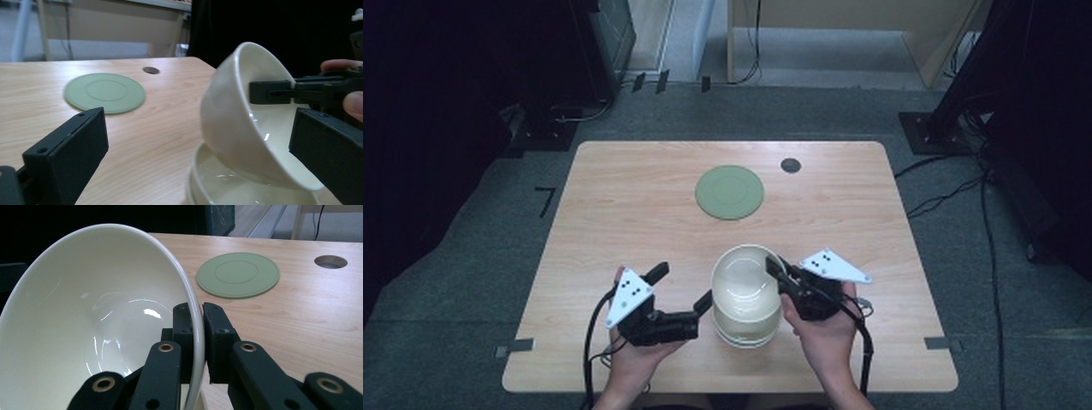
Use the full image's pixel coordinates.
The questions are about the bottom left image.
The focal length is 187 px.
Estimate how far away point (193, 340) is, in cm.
7.8
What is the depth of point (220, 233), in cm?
173.6
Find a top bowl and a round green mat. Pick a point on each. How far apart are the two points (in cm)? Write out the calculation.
Top bowl: at (94, 316), depth ≈ 17.8 cm
Round green mat: at (238, 274), depth ≈ 36.5 cm
Gap across the image ≈ 21.0 cm
Depth gap = 36.5 - 17.8 = 18.7 cm
Straight-line distance = sqrt(gap across the image^2 + depth gap^2) = sqrt(21.0^2 + 18.7^2) = 28.1 cm
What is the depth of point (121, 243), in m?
0.136
